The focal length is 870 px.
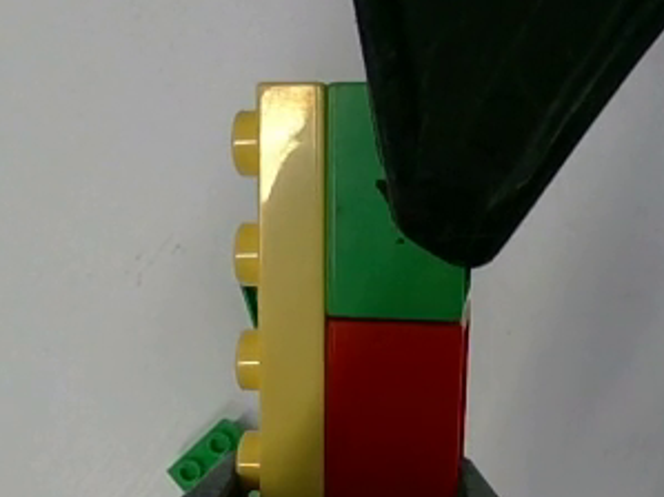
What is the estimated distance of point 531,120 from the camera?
9.6cm

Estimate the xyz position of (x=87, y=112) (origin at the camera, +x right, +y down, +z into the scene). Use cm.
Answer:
(-10.9, -6.0, 41.0)

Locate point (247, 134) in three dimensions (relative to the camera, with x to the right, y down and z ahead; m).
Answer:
(-0.012, -0.016, 0.125)

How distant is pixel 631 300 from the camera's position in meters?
0.351

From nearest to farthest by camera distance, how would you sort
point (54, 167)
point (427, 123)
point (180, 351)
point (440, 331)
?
point (427, 123) → point (440, 331) → point (180, 351) → point (54, 167)

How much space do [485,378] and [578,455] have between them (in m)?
0.049

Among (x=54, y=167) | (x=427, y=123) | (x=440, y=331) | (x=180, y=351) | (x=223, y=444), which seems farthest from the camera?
(x=54, y=167)

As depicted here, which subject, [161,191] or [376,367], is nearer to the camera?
[376,367]

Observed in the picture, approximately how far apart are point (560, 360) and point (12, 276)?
0.241 m

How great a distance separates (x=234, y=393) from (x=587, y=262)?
157mm

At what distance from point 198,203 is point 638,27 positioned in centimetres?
31.1

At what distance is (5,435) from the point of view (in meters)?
0.375

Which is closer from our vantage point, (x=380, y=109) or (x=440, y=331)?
(x=380, y=109)

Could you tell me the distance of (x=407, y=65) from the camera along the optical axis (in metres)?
0.097

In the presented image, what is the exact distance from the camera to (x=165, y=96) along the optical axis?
40.6 centimetres

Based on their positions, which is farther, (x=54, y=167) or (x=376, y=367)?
(x=54, y=167)

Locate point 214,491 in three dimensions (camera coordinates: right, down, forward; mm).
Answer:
(-17, 35, 121)

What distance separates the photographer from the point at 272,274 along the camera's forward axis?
123mm

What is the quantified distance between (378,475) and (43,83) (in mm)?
342

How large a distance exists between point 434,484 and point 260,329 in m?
0.033

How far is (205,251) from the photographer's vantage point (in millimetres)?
383

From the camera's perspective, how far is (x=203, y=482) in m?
0.129

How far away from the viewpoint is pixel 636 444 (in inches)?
13.19
